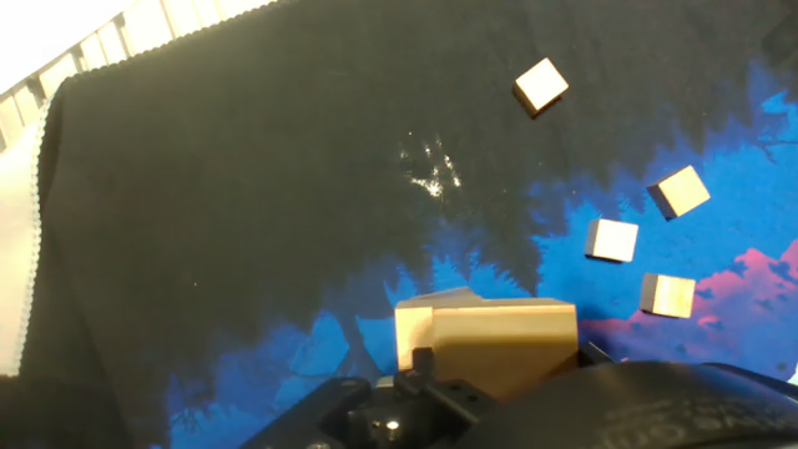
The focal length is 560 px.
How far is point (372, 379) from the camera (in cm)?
48.1
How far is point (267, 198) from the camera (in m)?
0.488
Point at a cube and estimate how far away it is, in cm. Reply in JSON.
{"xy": [666, 297], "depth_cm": 44.4}
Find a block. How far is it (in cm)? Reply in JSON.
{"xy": [611, 235], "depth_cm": 44.6}
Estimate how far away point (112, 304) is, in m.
0.491
